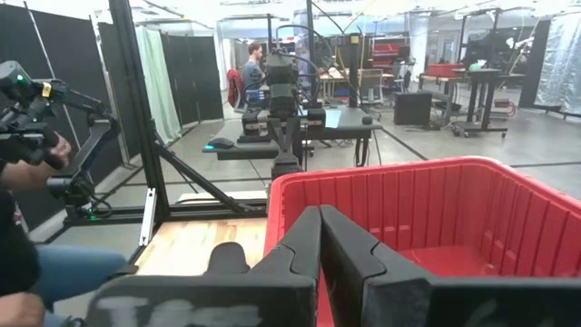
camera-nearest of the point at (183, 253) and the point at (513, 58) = point at (183, 253)
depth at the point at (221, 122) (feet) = 18
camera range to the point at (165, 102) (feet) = 15
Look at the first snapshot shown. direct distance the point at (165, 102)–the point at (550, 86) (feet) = 20
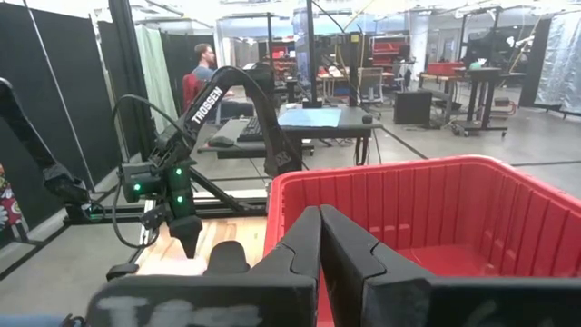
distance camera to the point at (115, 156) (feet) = 12
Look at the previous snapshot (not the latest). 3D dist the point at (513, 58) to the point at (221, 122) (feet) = 16
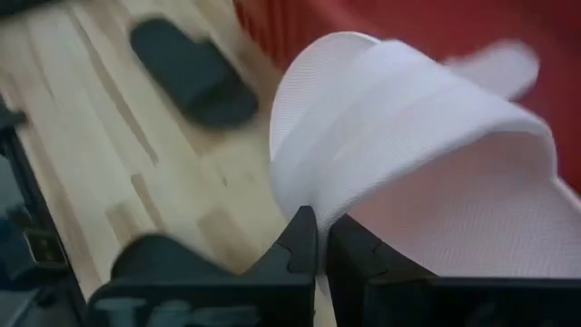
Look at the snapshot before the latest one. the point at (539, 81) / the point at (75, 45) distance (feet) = 21
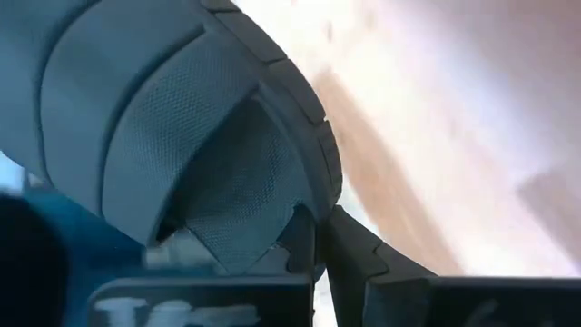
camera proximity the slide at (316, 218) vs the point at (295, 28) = slide at (316, 218)
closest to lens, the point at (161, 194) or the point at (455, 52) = point at (161, 194)
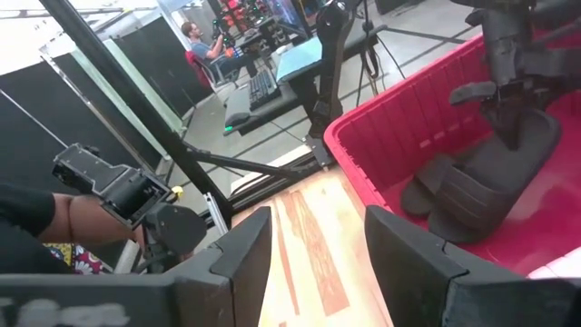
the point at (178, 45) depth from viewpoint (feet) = 15
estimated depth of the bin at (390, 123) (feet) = 2
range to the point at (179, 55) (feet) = 16
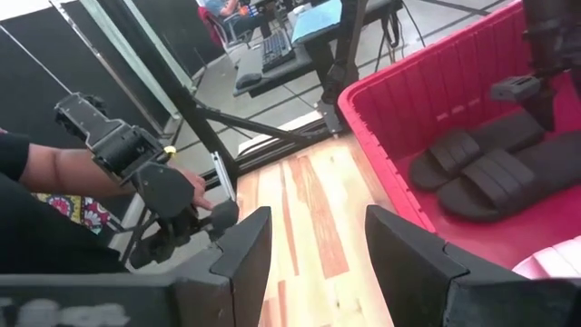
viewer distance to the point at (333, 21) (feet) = 4
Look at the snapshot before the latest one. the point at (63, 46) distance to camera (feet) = 11
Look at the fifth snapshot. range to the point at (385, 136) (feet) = 2
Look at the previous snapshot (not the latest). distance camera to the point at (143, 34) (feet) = 15
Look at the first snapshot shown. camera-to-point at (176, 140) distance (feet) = 16
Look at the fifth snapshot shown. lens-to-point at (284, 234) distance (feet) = 2
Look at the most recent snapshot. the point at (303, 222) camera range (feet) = 2
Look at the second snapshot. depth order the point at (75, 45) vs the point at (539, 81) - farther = point at (539, 81)
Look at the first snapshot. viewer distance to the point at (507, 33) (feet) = 15
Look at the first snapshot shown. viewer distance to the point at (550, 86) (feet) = 15
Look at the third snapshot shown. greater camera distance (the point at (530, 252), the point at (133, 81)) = point at (133, 81)
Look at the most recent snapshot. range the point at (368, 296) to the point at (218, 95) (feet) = 13
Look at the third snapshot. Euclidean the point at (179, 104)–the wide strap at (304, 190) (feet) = 1
